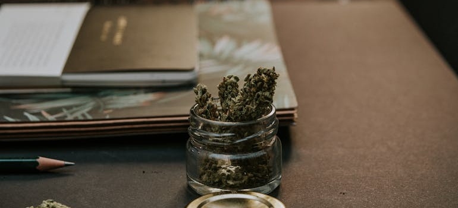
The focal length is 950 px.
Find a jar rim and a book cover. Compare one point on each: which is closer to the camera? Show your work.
Jar rim: pixel (234, 122), depth: about 42.9 cm
Book cover: pixel (135, 47), depth: about 59.0 cm
Comparison: 42.9 < 59.0
Closer to the camera: jar rim
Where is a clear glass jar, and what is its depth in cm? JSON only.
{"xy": [234, 154], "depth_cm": 43.3}
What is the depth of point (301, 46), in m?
0.689
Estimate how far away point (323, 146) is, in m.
0.505
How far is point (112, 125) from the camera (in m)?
0.503
